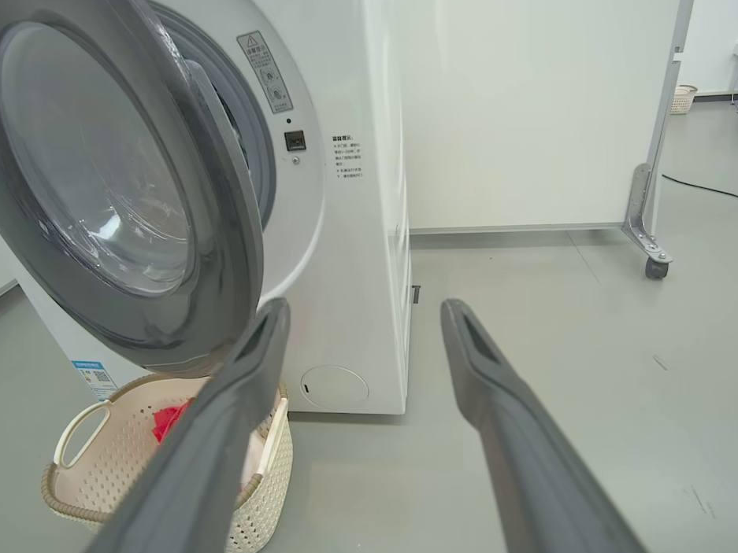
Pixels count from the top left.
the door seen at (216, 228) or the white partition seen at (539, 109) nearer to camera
The door
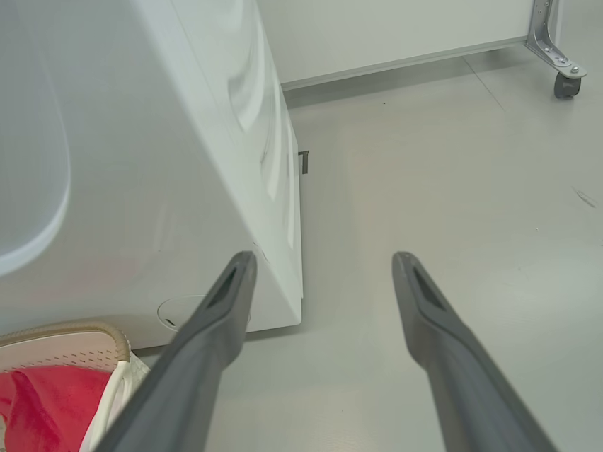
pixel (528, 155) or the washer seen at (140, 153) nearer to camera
The washer seen at (140, 153)
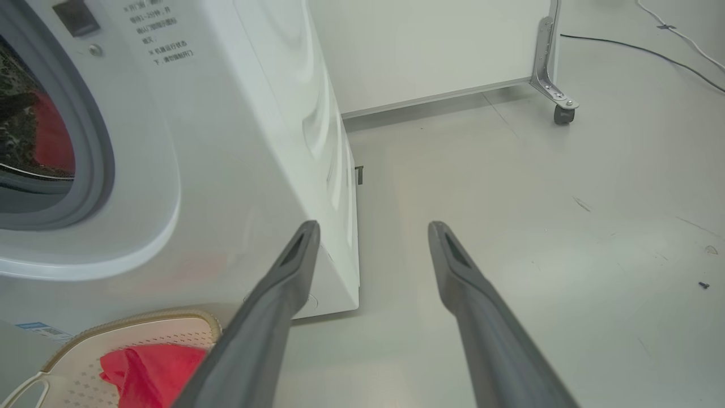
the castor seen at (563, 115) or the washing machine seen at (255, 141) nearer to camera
The washing machine
